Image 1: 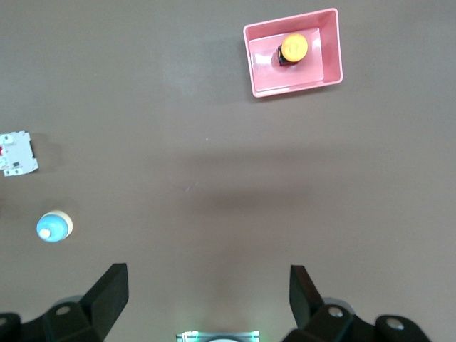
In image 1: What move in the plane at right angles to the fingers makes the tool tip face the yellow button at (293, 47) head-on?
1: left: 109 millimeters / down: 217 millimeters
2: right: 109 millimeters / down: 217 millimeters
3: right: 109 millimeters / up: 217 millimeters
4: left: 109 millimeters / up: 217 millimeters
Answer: 3: right: 109 millimeters / up: 217 millimeters
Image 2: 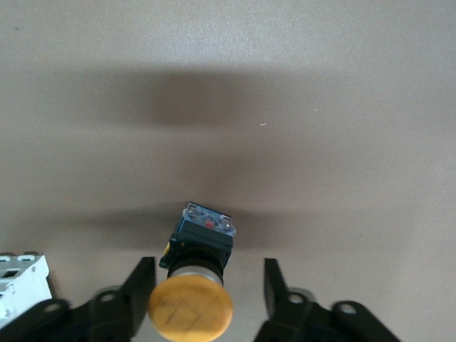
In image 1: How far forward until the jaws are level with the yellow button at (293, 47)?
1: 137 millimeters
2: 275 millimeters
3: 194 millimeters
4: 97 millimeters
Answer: 2: 275 millimeters
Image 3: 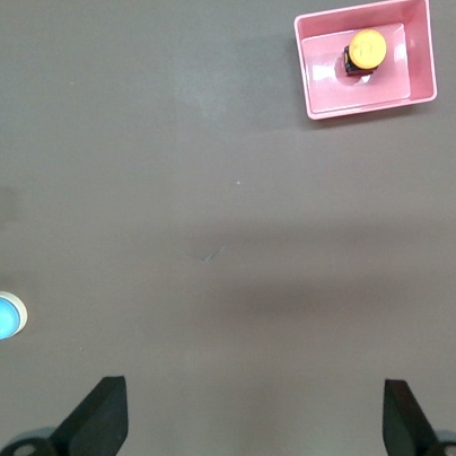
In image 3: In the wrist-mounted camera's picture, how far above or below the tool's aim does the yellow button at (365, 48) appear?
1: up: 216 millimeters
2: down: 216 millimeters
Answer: 1: up: 216 millimeters
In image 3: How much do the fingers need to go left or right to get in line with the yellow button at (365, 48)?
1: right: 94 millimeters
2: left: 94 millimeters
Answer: 1: right: 94 millimeters
